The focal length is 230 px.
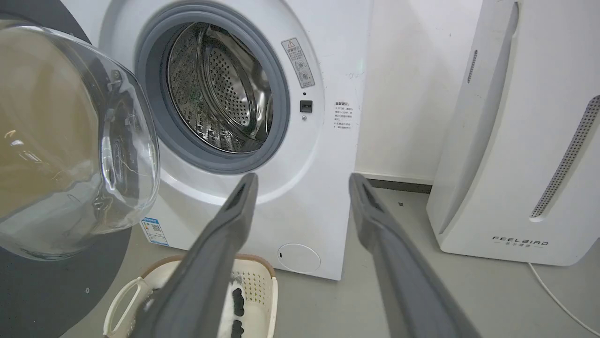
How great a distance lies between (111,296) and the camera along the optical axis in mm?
587

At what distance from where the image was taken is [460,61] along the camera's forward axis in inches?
28.35

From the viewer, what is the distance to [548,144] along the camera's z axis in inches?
18.08

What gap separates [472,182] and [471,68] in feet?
0.935

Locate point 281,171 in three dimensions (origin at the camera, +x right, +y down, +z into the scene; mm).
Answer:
(-37, 10, 494)

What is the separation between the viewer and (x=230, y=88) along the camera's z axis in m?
0.821

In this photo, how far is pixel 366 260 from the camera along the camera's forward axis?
68.8 cm

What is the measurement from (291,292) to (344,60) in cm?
56.6

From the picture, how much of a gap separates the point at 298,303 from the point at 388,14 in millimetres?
882

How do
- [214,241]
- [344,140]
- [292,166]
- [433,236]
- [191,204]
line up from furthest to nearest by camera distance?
1. [433,236]
2. [191,204]
3. [292,166]
4. [344,140]
5. [214,241]

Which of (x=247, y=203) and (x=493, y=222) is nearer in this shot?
(x=247, y=203)

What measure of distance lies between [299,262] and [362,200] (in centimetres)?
55.7

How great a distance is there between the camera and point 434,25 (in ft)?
2.272

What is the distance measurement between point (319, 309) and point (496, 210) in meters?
0.514

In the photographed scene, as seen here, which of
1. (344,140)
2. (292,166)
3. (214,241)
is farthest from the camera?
(292,166)

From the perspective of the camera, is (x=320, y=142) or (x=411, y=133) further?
(x=411, y=133)

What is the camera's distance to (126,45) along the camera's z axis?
1.453 feet

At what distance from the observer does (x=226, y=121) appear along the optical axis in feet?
2.921

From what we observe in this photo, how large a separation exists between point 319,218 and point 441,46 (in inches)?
26.49

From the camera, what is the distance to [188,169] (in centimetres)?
55.5

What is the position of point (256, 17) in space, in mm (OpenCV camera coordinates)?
(-68, -240, 365)

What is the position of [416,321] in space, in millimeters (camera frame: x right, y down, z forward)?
(28, 36, 52)
